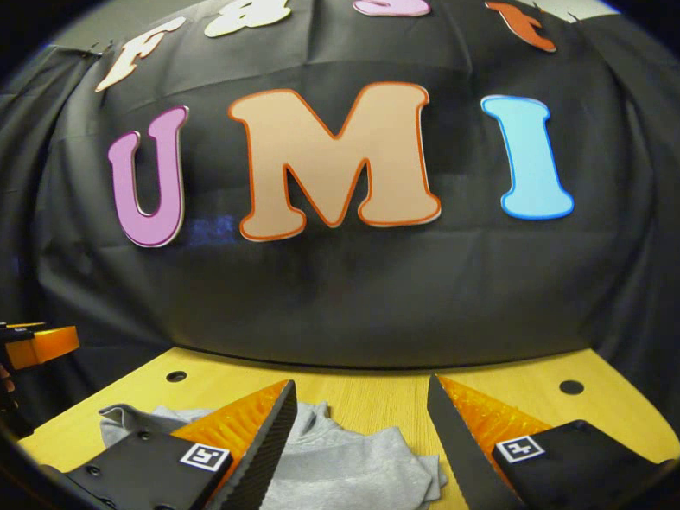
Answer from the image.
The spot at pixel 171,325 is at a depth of five hundred fifty-three millimetres.
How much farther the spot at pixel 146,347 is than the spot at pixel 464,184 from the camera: one hundred sixty-three millimetres.
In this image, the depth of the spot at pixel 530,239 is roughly three hundred ninety-two millimetres.
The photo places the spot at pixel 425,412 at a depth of three hundred ninety-one millimetres.
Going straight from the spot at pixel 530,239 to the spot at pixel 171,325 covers seven hundred seventy-four millimetres.
